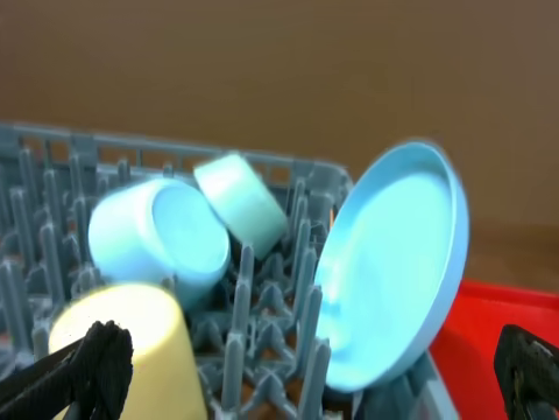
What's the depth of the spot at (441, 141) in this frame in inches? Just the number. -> 23
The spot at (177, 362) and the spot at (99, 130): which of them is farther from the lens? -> spot at (99, 130)
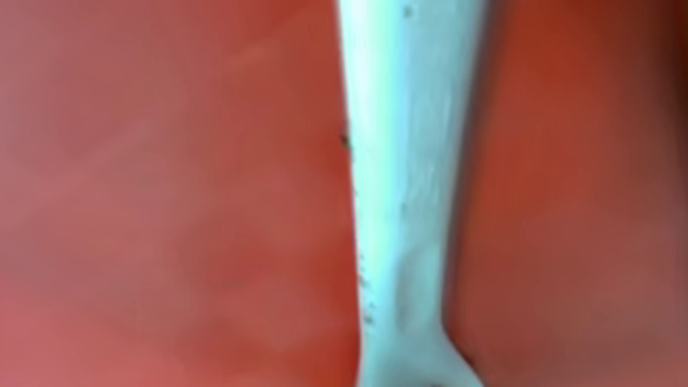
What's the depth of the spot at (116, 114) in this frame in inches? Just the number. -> 3
